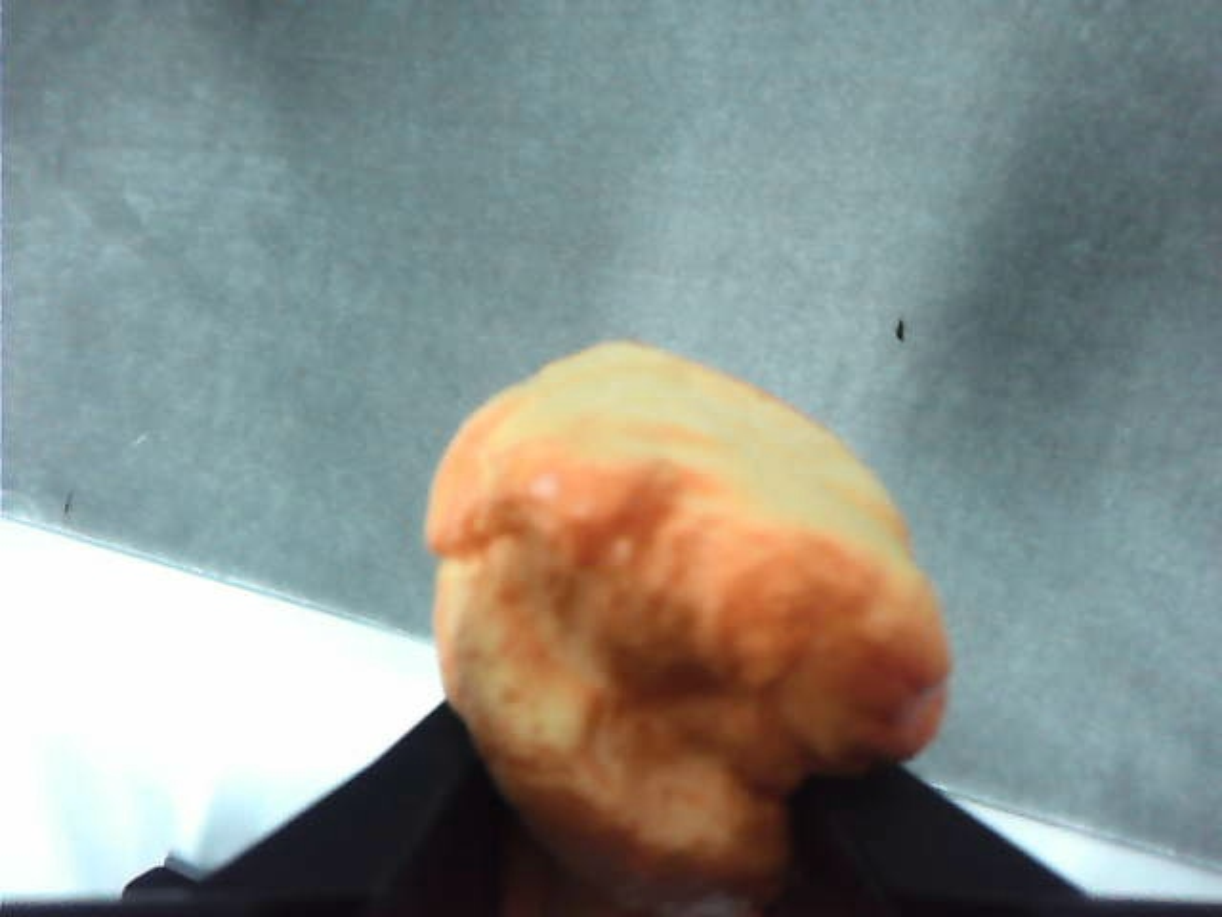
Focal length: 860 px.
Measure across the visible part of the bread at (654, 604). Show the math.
Actual size ≈ 5.1 cm
Opposite edges: (471, 414), (817, 773)
Size in the image = √((817 - 471)² + (773 - 414)²) = 499 px
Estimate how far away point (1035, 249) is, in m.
0.233
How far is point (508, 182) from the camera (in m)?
0.286
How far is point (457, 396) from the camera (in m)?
0.301
